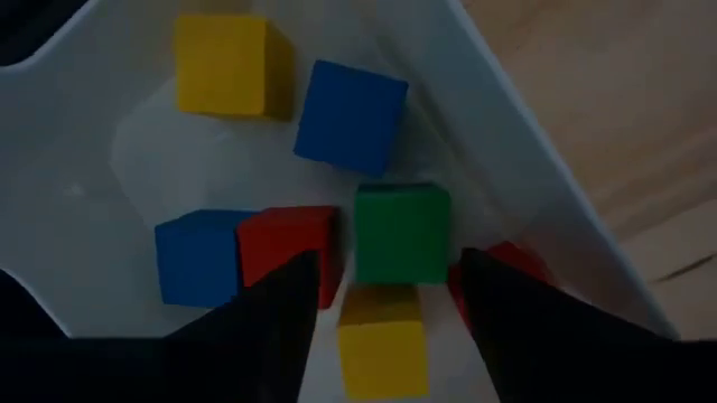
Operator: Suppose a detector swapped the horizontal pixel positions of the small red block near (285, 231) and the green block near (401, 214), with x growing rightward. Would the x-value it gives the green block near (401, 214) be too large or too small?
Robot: Too small
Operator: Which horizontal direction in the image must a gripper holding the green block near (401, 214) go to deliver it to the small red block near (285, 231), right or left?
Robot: Left
